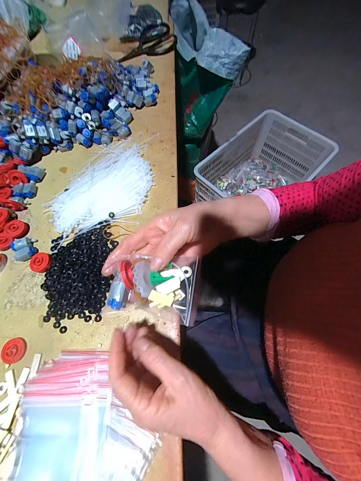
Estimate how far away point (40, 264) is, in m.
0.316
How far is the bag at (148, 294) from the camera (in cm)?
22.4
